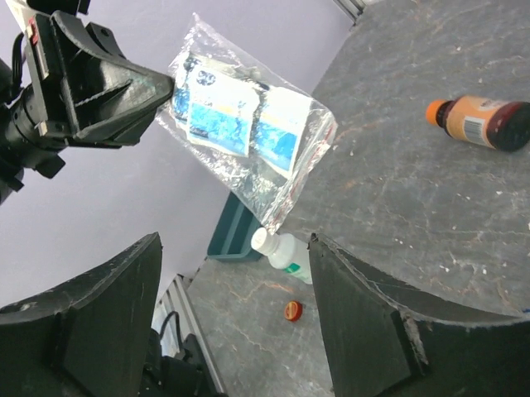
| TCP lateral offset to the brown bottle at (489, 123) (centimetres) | right by 22.6 |
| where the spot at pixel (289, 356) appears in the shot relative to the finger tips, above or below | below |
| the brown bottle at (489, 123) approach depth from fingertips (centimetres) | 17.2 |
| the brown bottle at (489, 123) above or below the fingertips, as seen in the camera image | above |
